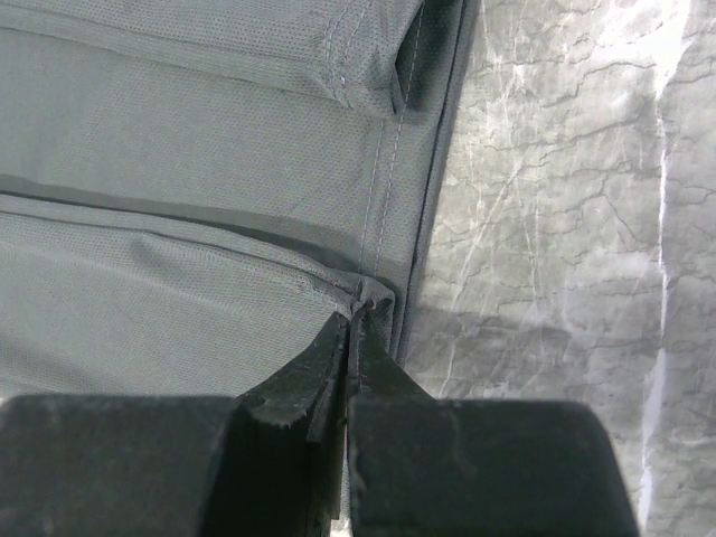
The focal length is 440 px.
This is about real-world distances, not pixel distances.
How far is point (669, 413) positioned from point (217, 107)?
0.624 ft

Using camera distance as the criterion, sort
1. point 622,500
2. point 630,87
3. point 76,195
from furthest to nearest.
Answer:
point 76,195, point 630,87, point 622,500

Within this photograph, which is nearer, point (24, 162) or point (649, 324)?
point (649, 324)

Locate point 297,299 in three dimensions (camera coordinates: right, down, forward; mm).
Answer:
(-26, 12, 163)

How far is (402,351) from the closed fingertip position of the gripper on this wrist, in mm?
27

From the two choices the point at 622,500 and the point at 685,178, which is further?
the point at 685,178

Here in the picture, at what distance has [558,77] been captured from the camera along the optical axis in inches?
5.22

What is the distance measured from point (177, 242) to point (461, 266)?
110 millimetres

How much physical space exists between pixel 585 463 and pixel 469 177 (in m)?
0.124

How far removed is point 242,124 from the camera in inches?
6.32

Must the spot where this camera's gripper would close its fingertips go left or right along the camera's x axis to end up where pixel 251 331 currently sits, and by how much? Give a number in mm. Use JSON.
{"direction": "left", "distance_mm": 41}

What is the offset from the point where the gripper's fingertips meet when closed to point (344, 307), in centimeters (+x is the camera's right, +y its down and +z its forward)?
(-0.2, -0.5, 0.1)

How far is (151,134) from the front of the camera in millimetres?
171

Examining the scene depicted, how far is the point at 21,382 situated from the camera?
0.724 ft

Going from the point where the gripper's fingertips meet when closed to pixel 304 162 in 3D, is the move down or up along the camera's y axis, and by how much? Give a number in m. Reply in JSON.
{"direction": "up", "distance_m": 0.056}

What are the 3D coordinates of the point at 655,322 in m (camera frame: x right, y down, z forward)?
(0.093, 0.018, 0.140)

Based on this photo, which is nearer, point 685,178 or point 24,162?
point 685,178

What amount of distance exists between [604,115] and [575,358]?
7.9 centimetres

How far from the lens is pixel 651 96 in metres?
0.127

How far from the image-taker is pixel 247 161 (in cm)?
16.3

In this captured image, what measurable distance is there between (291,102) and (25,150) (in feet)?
0.415

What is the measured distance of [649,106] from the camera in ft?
0.420

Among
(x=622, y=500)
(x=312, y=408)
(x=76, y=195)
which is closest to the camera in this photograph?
(x=622, y=500)

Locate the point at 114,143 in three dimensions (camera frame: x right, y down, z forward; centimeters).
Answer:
(-10.2, -4.9, 17.6)

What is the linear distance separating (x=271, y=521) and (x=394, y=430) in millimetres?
26

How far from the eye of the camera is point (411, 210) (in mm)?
151

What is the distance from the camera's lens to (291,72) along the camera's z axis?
0.450 feet
